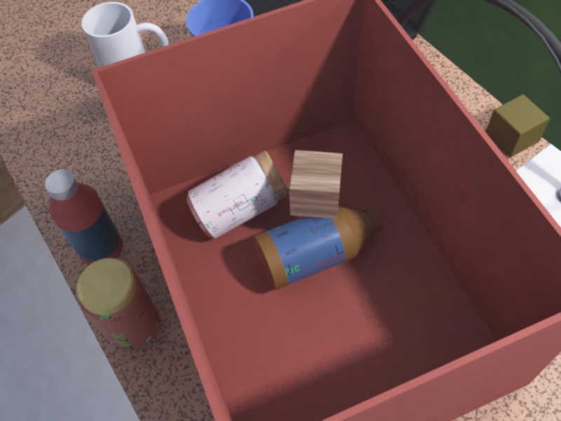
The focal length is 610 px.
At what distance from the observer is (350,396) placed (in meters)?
0.64

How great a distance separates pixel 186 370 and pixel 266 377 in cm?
8.7

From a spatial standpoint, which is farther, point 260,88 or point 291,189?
point 260,88

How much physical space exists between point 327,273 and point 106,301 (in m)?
0.25

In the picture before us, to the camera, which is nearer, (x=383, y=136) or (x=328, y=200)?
(x=328, y=200)

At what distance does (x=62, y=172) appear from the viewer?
25.14 inches

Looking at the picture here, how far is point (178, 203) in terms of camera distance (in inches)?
30.52

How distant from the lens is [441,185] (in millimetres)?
647

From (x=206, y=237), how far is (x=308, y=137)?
0.643 ft

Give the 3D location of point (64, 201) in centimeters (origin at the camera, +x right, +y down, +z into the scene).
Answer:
(-22.5, -1.0, 63.9)

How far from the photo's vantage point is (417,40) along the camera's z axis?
91.1 cm

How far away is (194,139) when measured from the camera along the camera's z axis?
737 mm

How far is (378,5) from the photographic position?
0.63m

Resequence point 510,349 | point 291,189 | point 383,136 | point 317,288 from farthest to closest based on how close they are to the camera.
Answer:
1. point 383,136
2. point 317,288
3. point 291,189
4. point 510,349

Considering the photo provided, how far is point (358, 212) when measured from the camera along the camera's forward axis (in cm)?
69.6

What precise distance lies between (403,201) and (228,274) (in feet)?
0.77

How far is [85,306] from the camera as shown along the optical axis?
23.33 inches

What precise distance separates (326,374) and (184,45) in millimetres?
371

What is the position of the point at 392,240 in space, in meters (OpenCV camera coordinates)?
(0.133, 0.035, 0.730)

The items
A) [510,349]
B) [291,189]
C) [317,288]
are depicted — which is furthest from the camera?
[317,288]

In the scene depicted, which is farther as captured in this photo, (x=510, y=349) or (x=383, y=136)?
(x=383, y=136)

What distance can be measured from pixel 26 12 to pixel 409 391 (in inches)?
34.60

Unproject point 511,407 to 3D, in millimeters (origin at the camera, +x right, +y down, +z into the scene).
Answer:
(235, 200, 623)
